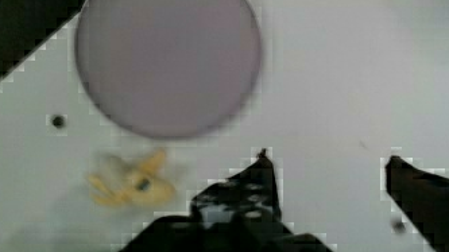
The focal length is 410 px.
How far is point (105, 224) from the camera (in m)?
0.53
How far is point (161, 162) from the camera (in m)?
0.53
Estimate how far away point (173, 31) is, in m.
0.52
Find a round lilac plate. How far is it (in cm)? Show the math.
Pixel: (167, 43)
Edges: (74, 45), (260, 45)
Span in the image = 260 - 74 = 186 px
Real span: about 23.4 cm
Depth = focal length * real span / span in the image = 410 * 23.4 / 186 = 51.6 cm
